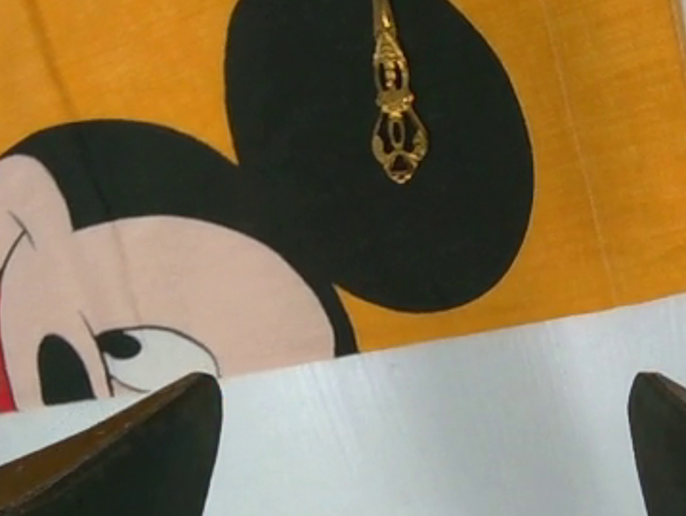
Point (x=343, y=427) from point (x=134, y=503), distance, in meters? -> 0.277 m
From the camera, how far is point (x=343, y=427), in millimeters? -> 380 mm
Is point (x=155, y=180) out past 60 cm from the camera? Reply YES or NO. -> NO
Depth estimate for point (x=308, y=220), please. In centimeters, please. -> 35.4 cm
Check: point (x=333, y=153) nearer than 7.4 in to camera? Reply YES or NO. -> NO
